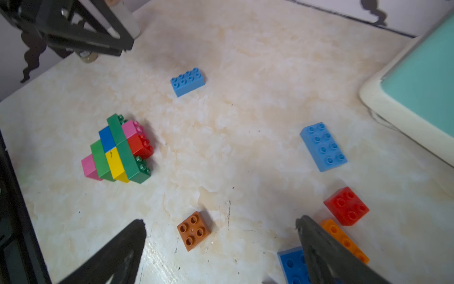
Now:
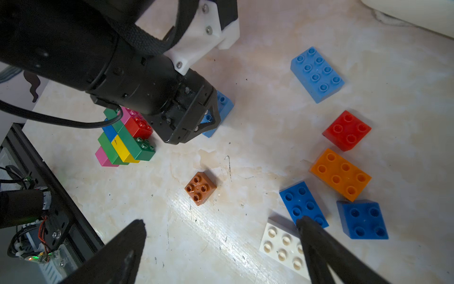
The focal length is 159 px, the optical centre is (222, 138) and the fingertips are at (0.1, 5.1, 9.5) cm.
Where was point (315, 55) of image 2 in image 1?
[324, 130]
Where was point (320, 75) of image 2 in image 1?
[327, 148]
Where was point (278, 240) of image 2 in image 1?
out of view
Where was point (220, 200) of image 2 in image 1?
[212, 249]
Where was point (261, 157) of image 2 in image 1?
[263, 211]
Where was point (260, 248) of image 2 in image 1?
out of view
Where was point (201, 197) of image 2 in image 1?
[194, 242]
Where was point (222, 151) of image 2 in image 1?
[224, 194]
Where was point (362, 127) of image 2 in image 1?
[362, 207]
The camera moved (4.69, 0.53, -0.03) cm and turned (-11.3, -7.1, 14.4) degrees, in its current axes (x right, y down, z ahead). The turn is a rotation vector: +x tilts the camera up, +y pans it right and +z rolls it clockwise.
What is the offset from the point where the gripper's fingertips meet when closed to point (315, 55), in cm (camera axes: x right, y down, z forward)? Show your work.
Match in image 1: (324, 130)
Lens distortion: small
Without the rotation = (324, 130) rotated by (11.3, 7.1, -14.4) degrees = (350, 64)
Shift in x = 350 - 315 = 35 px
Pixels from centre = 350 - 222 = 128 px
Depth = (focal length × move right - pixels from centre × move ahead) / shift = (159 × 4.69 - 128 × (-0.03)) / 35 = (745.71 - (-3.84)) / 35 = 749.55 / 35 = 21.4 cm
Right of the camera ≈ 12.5 cm
Down from the camera ≈ -10.4 cm
From the fingertips = (right, down, depth) - fingertips = (12.5, -10.4, 21.4) - (0.1, 5.1, 9.5) = (12.4, -15.5, 11.9) cm
Between the fingers? no
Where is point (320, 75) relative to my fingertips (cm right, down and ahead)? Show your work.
Match in image 1: (327, 148)
Lens distortion: small
Without the rotation = (327, 148) rotated by (11.3, 7.1, -14.4) degrees = (356, 84)
Shift in x = 356 - 320 = 36 px
Pixels from centre = 356 - 222 = 134 px
Depth = (focal length × move right - pixels from centre × move ahead) / shift = (159 × 4.69 - 134 × (-0.03)) / 36 = (745.71 - (-4.02)) / 36 = 749.73 / 36 = 20.8 cm
Right of the camera ≈ 12.8 cm
Down from the camera ≈ -7.6 cm
From the fingertips = (right, down, depth) - fingertips = (12.8, -7.6, 20.8) - (0.1, 5.1, 9.5) = (12.7, -12.7, 11.3) cm
Between the fingers? no
